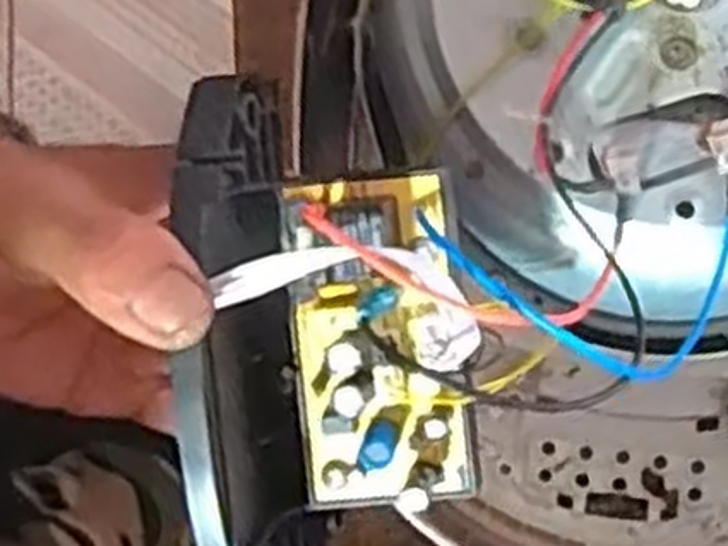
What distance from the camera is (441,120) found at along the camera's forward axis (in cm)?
40.7

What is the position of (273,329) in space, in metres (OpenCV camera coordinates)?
(-0.023, 0.014, 0.342)

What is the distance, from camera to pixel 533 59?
39.7 cm

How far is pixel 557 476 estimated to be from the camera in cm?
50.6

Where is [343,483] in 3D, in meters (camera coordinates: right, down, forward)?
(-0.004, 0.057, 0.350)

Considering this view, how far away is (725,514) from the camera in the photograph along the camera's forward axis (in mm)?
493

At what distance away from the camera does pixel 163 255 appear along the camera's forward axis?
0.31 metres

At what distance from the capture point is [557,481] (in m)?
0.51

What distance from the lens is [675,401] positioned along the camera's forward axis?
50.9 centimetres

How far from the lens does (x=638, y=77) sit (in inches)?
15.30

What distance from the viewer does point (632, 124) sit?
0.39m
